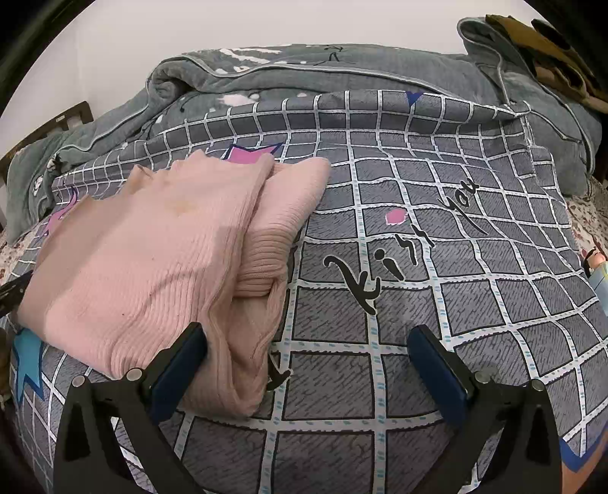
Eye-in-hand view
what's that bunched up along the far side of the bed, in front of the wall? a grey-green blanket
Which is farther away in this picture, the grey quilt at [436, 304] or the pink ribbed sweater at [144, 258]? The pink ribbed sweater
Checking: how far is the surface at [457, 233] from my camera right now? 15.1 cm
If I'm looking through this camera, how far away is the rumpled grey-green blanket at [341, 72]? 26.0 cm
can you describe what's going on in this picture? a two-fingered gripper is held open over a bed covered with a dark grey, grid-patterned cover that has stars and lettering on it. a folded pink ribbed-knit garment lies on the left, and a rumpled grey-green blanket is bunched up along the back. there's a plain pale wall behind it all.
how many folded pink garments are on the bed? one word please one
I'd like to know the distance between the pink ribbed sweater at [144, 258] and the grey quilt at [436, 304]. 18.0 cm
